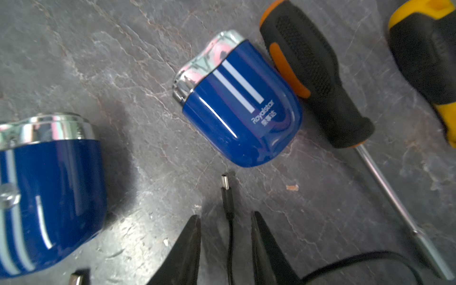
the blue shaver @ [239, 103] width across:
0.07 meters.
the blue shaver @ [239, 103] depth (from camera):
0.08 meters.
